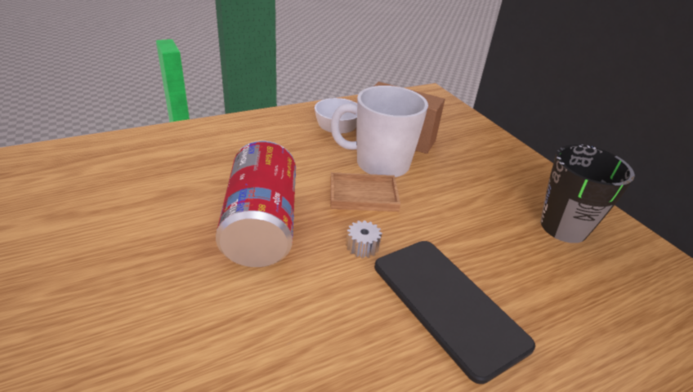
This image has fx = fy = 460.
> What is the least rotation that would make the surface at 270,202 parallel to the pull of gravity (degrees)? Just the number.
66
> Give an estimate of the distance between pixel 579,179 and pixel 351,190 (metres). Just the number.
0.231
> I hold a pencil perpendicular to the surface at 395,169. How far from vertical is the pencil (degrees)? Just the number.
84
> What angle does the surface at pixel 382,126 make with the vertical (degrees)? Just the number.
4
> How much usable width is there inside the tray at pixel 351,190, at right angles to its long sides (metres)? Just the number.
0.048
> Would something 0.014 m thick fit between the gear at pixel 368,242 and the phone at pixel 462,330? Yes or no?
No.
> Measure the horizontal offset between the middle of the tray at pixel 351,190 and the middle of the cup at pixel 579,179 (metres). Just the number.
0.222
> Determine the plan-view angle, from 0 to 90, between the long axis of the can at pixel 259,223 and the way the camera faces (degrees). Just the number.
7
